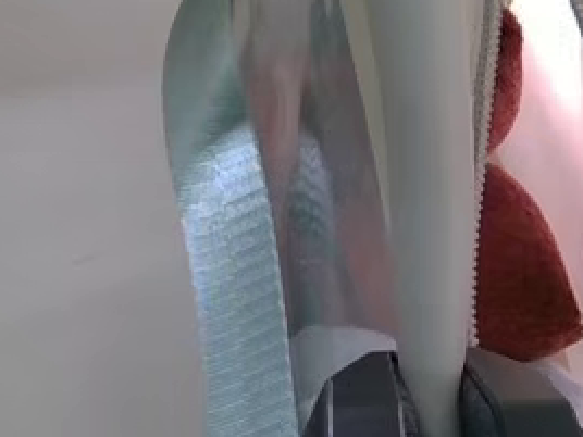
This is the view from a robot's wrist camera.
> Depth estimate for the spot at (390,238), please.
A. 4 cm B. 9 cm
B. 9 cm
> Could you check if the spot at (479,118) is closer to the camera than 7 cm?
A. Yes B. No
B. No
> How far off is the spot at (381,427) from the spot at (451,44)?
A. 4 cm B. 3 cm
A. 4 cm
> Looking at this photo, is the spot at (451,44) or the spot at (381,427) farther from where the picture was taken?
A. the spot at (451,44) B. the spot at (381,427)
A. the spot at (451,44)
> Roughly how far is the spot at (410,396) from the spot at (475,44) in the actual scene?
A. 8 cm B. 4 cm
B. 4 cm
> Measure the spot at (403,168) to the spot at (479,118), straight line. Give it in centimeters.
1 cm.
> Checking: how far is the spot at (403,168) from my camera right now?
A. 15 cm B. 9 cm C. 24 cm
B. 9 cm
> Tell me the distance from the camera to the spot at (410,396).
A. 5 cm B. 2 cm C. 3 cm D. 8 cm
D. 8 cm
